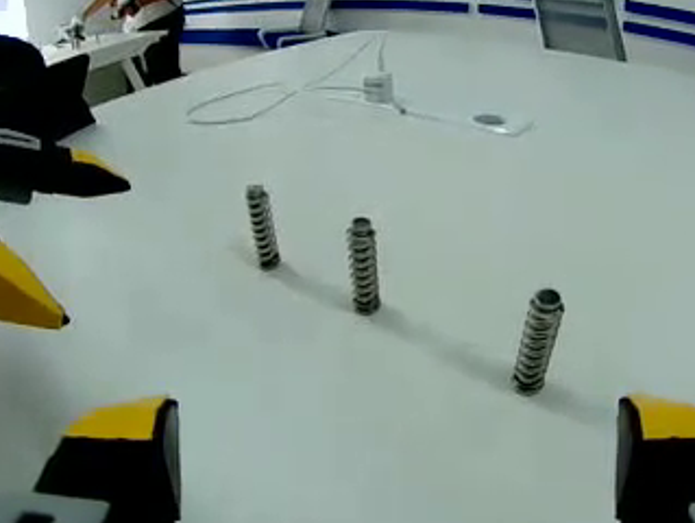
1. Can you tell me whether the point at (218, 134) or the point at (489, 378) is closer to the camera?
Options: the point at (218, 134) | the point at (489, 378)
the point at (489, 378)
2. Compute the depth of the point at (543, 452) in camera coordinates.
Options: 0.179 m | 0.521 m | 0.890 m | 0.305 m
0.179 m
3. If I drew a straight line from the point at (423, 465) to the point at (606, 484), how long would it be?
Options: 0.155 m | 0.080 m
0.080 m
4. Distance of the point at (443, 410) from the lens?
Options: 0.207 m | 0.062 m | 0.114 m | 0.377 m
0.207 m
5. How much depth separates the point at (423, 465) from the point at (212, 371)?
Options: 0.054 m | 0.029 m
0.054 m
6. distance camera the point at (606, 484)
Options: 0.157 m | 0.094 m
0.157 m
